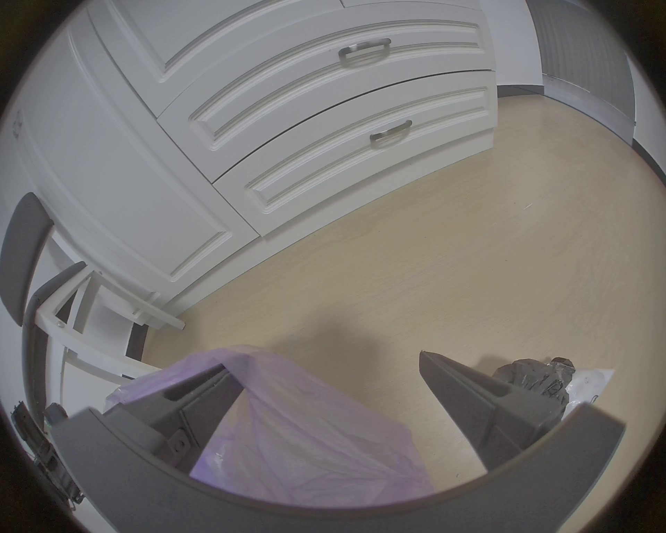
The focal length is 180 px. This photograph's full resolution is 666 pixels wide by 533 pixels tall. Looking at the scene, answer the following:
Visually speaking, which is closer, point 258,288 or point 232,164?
point 232,164

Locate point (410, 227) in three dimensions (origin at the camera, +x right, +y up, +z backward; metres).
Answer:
(0.174, 0.088, -0.380)

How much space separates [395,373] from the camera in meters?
0.24

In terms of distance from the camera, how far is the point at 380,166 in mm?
391

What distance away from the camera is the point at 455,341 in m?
0.23

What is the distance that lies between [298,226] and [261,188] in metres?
0.14

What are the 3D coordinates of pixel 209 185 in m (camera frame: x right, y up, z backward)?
(-0.265, 0.174, -0.318)

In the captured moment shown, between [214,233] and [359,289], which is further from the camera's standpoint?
[214,233]

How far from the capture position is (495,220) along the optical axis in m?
0.30

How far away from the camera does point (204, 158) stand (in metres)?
0.28

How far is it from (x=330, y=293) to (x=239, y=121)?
1.252 ft

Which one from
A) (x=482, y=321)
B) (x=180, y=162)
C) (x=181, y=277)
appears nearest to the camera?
(x=482, y=321)

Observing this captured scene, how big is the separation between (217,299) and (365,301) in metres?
0.49

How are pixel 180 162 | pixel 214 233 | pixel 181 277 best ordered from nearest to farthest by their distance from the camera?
pixel 180 162
pixel 214 233
pixel 181 277

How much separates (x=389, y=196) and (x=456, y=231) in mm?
206

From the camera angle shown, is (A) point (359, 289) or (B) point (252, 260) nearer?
(A) point (359, 289)

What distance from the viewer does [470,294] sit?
25.4 centimetres

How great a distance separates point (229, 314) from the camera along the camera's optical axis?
466mm

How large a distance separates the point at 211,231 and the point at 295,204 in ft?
0.74

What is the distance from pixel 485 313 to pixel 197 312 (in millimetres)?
800

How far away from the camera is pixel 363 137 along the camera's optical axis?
1.092ft

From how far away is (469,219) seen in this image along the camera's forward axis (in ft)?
1.07

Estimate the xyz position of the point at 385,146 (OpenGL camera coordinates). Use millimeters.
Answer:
(122, 277, -360)
